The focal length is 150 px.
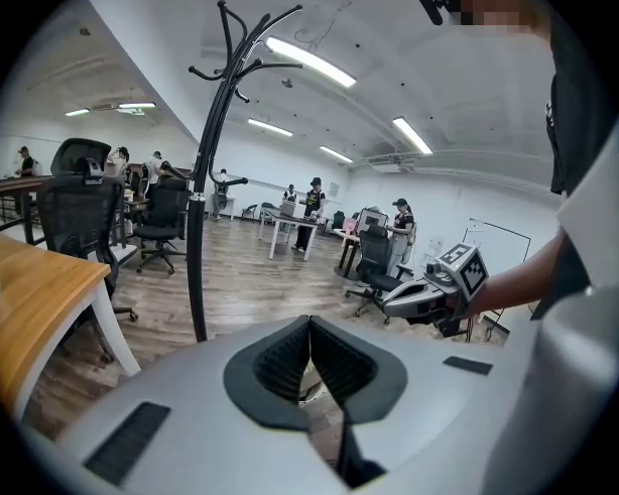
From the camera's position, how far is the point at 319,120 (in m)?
3.366

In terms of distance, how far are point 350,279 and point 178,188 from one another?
3003 mm

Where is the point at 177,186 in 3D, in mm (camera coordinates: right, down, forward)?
(-1777, -831, 1575)

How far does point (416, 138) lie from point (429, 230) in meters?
2.267

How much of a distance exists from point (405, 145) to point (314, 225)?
139.90 inches

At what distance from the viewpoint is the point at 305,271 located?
2.455m

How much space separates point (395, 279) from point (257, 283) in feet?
5.627

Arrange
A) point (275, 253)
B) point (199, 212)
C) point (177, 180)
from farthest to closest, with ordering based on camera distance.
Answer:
point (275, 253)
point (177, 180)
point (199, 212)

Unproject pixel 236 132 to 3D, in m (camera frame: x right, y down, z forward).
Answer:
(-2.307, -3.657, 3.833)

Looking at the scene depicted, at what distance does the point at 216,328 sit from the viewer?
98.2 centimetres

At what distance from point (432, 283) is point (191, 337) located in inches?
52.71

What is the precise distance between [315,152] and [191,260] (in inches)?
235.78

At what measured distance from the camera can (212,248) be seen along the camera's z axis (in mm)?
2261

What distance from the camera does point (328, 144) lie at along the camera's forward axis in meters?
4.612

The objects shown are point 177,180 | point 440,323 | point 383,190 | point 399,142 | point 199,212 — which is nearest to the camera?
point 440,323

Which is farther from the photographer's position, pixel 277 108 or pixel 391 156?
pixel 391 156

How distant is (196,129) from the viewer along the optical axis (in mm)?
2520

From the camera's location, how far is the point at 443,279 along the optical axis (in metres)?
0.206

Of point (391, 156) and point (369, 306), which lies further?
point (391, 156)

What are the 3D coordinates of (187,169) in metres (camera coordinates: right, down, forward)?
(-3.794, -2.410, 3.615)

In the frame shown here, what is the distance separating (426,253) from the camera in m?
3.285

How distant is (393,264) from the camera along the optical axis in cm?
253.0

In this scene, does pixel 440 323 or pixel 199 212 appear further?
pixel 199 212
